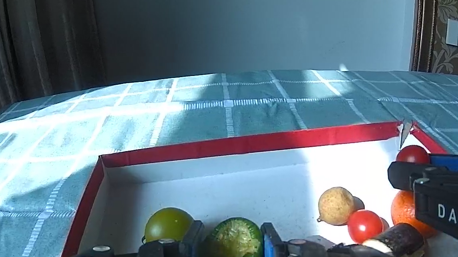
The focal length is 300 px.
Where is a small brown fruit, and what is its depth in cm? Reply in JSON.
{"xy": [336, 205], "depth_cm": 20.4}
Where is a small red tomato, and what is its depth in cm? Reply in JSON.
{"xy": [365, 224], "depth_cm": 18.9}
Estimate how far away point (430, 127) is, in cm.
34.9
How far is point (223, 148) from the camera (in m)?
0.269
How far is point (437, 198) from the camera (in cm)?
11.5
